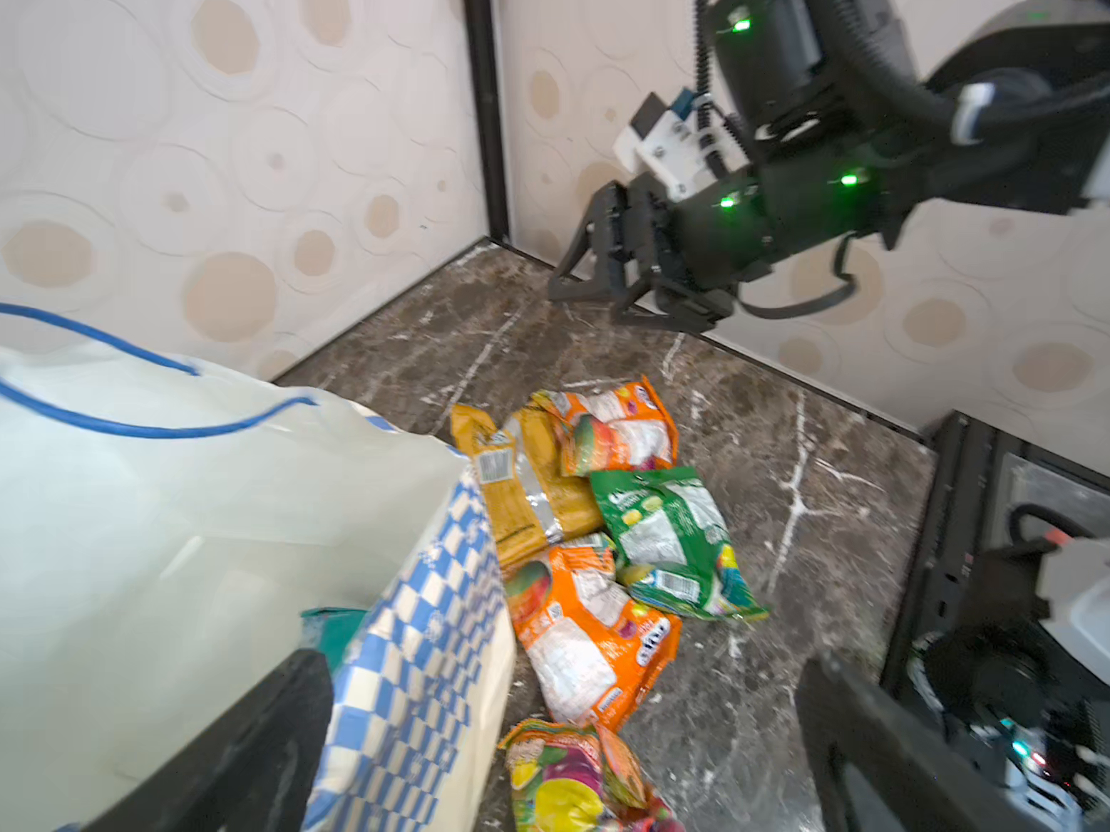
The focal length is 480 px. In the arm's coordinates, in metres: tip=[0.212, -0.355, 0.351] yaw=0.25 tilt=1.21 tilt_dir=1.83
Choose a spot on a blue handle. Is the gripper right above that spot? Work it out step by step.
Blue handle: pixel (31, 402)
Where the gripper would land: (569, 810)
Error right in the picture ~ -0.293 m
Error up in the picture ~ 0.149 m
Picture right, in the arm's axes = (cos(yaw), sin(yaw)) = (cos(0.25), sin(0.25)) = (0.969, 0.247)
Picture up, in the arm's axes = (-sin(yaw), cos(yaw)) = (-0.247, 0.969)
Move = error right * picture right + error up * picture up = -0.293 * (0.969, 0.247) + 0.149 * (-0.247, 0.969) = (-0.321, 0.072) m
Goal = tip + move = (0.212, -0.355) + (-0.321, 0.072) = (-0.109, -0.283) m
Length of the move = sqrt((-0.321)**2 + 0.072**2) = 0.329 m
Lined up (within 0.02 m)? 0.329 >= 0.02, so no
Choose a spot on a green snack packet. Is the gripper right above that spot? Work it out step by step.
Green snack packet: pixel (677, 560)
Where the gripper would land: (569, 810)
Error right in the picture ~ 0.101 m
Error up in the picture ~ 0.173 m
Picture right, in the arm's axes = (cos(yaw), sin(yaw)) = (cos(0.25), sin(0.25)) = (0.969, 0.247)
Picture up, in the arm's axes = (-sin(yaw), cos(yaw)) = (-0.247, 0.969)
Move = error right * picture right + error up * picture up = 0.101 * (0.969, 0.247) + 0.173 * (-0.247, 0.969) = (0.055, 0.193) m
Goal = tip + move = (0.212, -0.355) + (0.055, 0.193) = (0.267, -0.162) m
Length of the move = sqrt(0.055**2 + 0.193**2) = 0.201 m
Lined up (within 0.02 m)? 0.201 >= 0.02, so no
